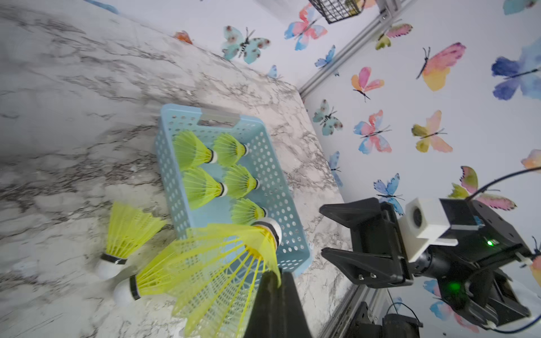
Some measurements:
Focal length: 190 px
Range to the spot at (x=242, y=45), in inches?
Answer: Depth: 21.2 in.
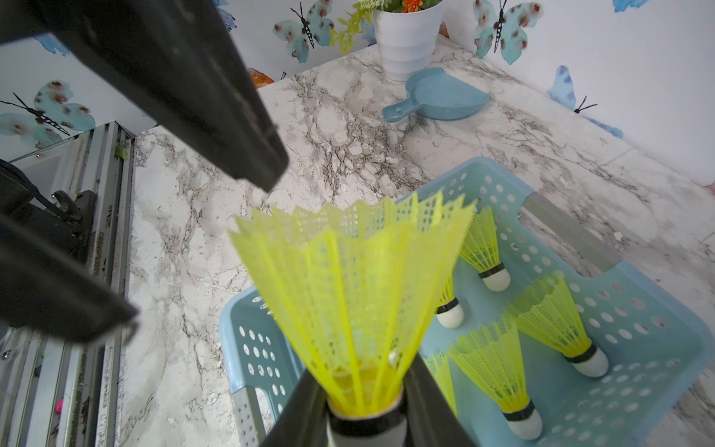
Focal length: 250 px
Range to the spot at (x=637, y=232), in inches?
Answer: Depth: 11.6 in.
